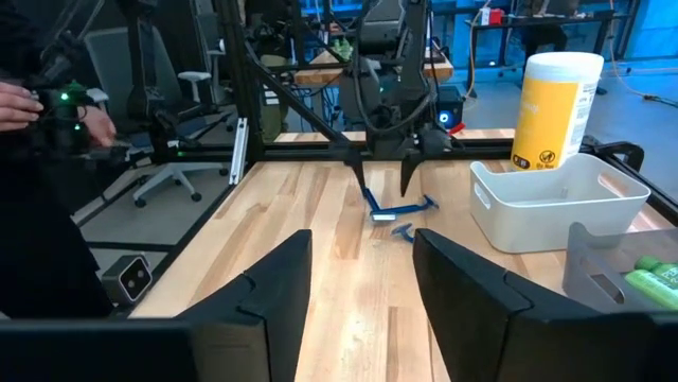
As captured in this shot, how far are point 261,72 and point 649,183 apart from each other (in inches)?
28.27

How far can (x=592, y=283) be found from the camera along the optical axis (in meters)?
0.346

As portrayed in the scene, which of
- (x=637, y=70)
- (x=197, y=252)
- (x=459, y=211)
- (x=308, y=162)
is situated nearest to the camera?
(x=197, y=252)

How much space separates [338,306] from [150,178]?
2.476 meters

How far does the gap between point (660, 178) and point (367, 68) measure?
272.3 cm

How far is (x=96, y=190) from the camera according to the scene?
93.62 inches

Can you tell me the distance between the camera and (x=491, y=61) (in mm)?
4072

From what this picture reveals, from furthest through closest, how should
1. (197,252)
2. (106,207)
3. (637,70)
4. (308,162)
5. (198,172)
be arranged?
(637,70)
(198,172)
(106,207)
(308,162)
(197,252)

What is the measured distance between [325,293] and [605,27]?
462.5 centimetres

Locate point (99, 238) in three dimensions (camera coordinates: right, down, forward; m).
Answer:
(-1.399, 0.289, 2.020)

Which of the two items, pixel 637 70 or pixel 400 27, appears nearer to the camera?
pixel 400 27

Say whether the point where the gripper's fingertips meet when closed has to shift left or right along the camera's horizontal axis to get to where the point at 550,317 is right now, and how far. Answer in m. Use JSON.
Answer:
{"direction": "right", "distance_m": 0.024}

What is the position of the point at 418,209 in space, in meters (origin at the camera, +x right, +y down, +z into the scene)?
(0.137, 0.034, 0.575)

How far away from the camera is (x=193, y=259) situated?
509 mm

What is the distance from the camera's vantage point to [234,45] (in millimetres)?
675

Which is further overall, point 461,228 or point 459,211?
point 459,211

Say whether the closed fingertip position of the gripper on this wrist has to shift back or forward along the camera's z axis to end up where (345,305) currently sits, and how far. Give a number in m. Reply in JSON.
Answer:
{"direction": "forward", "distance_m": 0.306}

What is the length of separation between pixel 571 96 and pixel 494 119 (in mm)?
2877

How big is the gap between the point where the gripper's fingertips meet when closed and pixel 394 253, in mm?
397

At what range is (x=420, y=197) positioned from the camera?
0.614 m

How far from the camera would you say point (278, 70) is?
1841 mm

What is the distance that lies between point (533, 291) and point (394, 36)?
19.00 inches

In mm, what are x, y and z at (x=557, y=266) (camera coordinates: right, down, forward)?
(284, 100, 440)

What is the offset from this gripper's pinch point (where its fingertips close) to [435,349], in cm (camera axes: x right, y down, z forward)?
(9.2, 14.7, 24.6)

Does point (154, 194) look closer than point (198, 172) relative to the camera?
Yes

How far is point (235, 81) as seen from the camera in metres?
0.708

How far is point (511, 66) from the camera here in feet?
13.377
